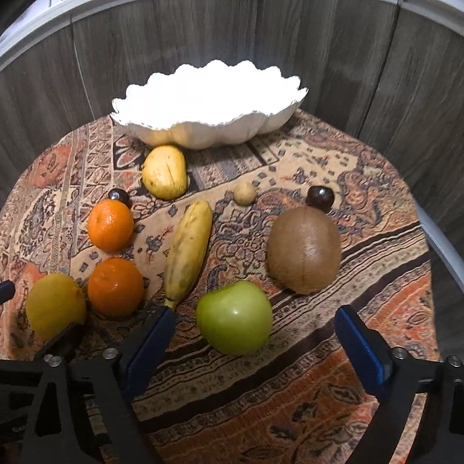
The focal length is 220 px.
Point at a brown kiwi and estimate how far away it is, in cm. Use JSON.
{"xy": [303, 245], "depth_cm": 14.4}
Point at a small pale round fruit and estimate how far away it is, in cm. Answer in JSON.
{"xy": [244, 192], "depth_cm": 20.1}
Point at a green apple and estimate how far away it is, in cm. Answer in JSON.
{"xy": [234, 316], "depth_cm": 11.9}
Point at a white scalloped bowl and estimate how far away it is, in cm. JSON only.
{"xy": [216, 104], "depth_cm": 32.8}
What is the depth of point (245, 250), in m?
0.189
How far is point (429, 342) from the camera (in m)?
0.136
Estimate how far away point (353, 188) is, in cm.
23.7
